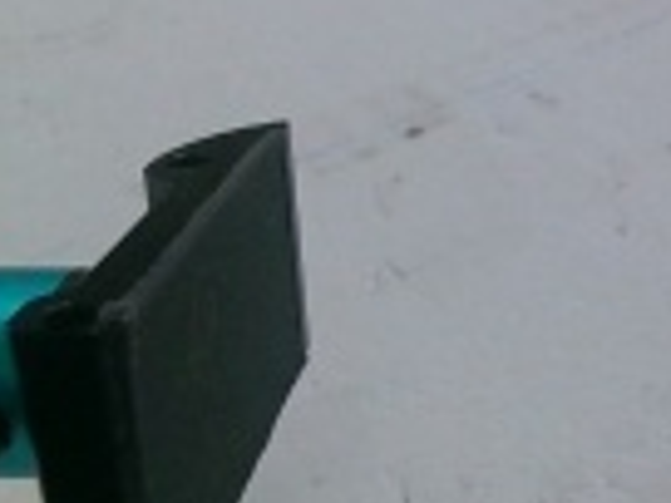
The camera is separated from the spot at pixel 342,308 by 19.4 centimetres.
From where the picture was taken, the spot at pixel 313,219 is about 21.0 centimetres away.
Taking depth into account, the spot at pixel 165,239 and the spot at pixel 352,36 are 17.5 centimetres apart.
